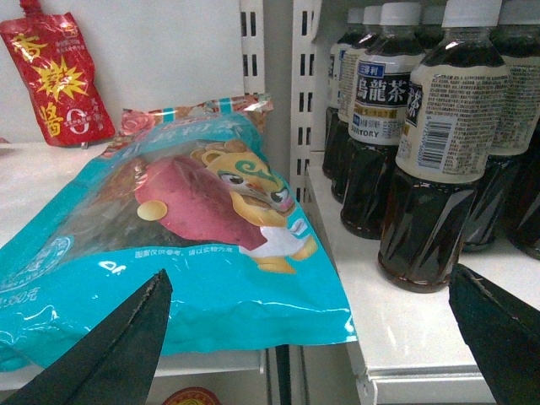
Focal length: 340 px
Operator: Ranking the red sauce pouch @ (55, 81) and the teal snack bag @ (169, 254) by distance from the camera, which comes out farther?
Robot: The red sauce pouch
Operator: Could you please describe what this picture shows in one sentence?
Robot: A teal bag with a cartoon animal on it sits on a white store shelf between a red pouch and a group of dark bottled drinks, with two dark gripper fingers at the lower edges of the view.
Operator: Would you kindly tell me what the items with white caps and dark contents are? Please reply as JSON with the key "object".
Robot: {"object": "bottles"}
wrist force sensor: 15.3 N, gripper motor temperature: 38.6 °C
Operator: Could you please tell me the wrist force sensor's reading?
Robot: The wrist force sensor reads 15.3 N.
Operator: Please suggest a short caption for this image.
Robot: Packaged goods on a shelf
